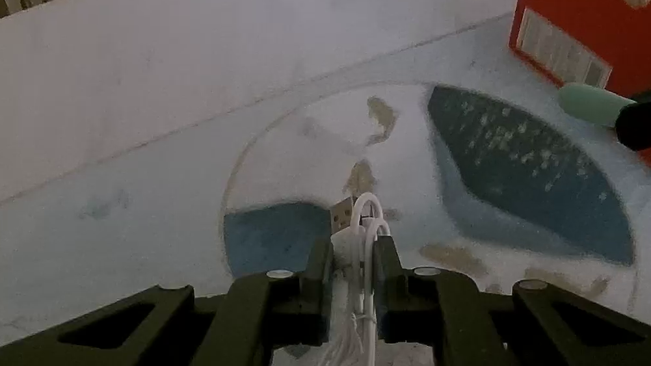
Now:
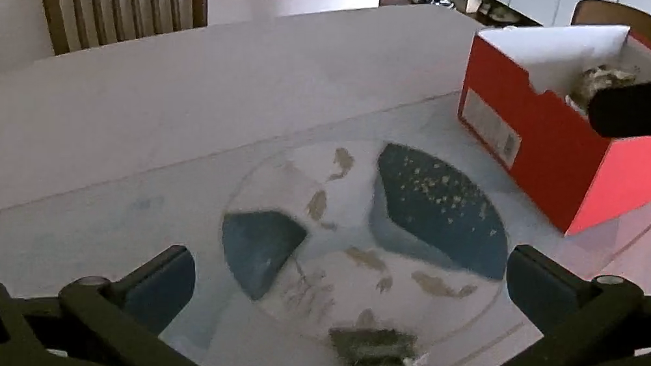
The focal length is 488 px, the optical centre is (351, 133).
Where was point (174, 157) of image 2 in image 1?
[138, 135]
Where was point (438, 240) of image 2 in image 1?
[542, 216]
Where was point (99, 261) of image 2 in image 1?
[42, 314]
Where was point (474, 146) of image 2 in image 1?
[540, 83]
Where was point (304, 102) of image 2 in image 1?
[309, 41]
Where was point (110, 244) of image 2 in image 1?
[57, 284]
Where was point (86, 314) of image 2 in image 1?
on the gripper
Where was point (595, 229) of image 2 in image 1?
out of view
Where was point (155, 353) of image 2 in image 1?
on the gripper
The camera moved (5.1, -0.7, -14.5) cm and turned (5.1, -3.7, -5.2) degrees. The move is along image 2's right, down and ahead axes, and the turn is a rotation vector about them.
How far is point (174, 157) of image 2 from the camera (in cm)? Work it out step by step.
Same point in image 1: (138, 135)
Lens distortion: too large to triangulate
Estimated depth: about 46.1 cm
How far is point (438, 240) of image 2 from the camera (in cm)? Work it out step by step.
Same point in image 1: (542, 216)
Lens distortion: too large to triangulate
Estimated depth: about 40.4 cm
